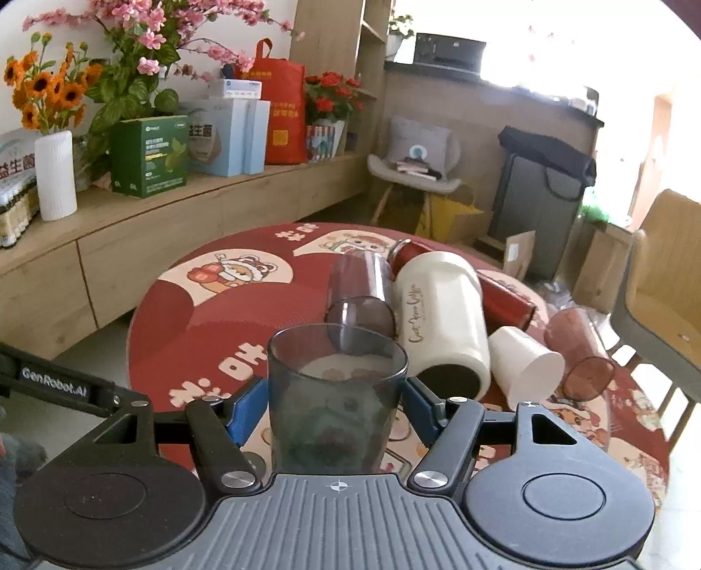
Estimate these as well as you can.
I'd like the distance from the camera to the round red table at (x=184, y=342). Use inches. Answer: 10.6
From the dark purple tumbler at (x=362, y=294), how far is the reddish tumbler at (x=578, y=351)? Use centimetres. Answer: 22.1
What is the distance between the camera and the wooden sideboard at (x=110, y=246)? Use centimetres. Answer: 54.5
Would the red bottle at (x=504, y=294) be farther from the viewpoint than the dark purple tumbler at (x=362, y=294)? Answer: Yes.
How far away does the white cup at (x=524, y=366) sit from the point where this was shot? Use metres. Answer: 0.226
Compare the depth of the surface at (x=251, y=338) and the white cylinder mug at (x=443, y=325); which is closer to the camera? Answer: white cylinder mug at (x=443, y=325)
